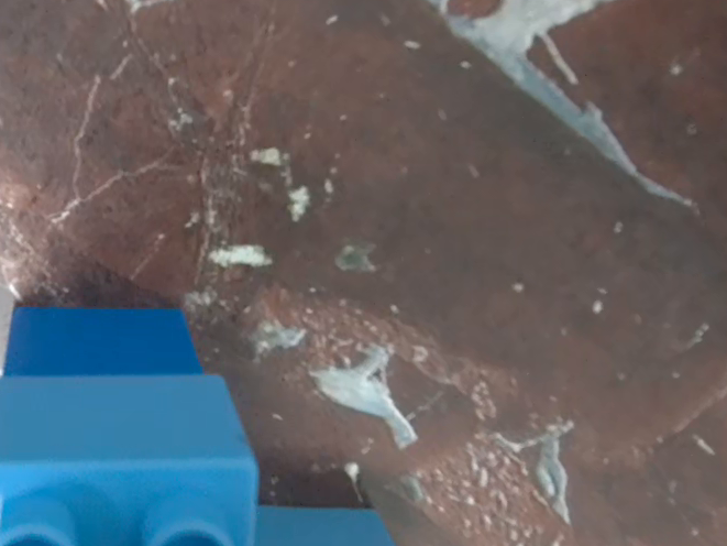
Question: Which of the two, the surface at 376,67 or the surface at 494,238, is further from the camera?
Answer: the surface at 494,238

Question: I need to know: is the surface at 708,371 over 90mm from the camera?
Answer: yes

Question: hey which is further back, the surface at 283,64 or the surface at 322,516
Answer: the surface at 322,516

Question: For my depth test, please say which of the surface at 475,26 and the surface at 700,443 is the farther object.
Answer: the surface at 700,443

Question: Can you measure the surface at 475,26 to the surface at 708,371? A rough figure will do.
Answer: approximately 86mm

